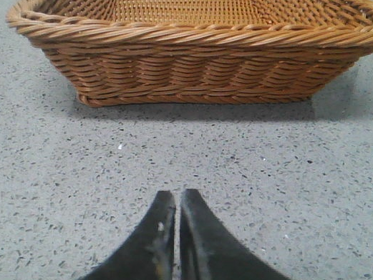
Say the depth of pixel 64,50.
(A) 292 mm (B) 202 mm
B

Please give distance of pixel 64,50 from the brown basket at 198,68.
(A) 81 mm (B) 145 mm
A

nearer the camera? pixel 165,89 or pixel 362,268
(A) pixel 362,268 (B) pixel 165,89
A

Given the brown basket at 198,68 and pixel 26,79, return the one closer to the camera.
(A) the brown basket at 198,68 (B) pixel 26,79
A

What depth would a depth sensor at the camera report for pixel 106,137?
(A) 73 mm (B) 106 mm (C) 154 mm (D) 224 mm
D

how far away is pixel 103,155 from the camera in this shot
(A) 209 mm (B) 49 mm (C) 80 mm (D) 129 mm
A

